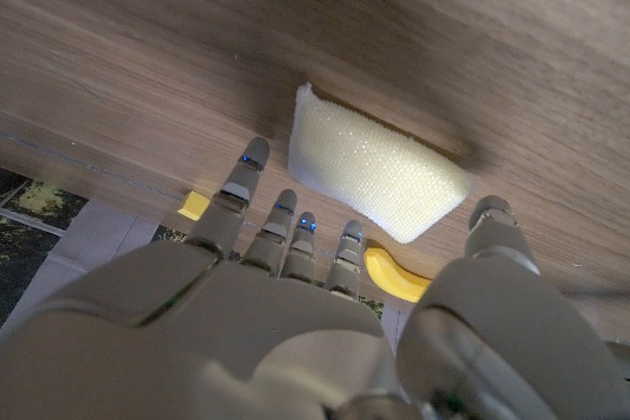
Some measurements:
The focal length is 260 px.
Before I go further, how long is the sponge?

The real-world length of the sponge comes to approximately 10.3 centimetres.

